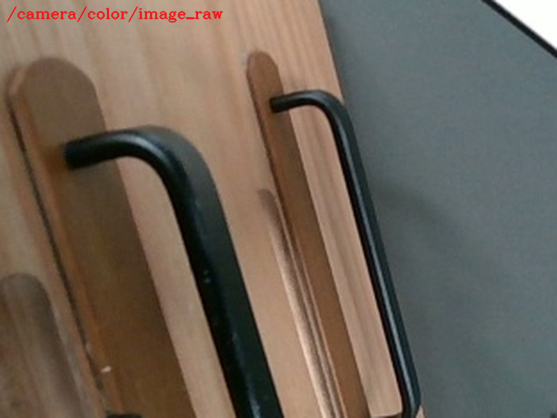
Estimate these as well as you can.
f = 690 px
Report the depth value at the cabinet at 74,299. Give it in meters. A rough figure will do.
0.17
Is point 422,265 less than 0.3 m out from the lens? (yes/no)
No.
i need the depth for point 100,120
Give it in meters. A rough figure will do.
0.19
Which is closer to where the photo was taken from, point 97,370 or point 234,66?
point 97,370
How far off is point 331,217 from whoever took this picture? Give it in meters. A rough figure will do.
0.36
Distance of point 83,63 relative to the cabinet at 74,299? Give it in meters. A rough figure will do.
0.07
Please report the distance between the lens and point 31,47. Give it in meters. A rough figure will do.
0.18
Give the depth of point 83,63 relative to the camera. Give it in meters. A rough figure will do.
0.20
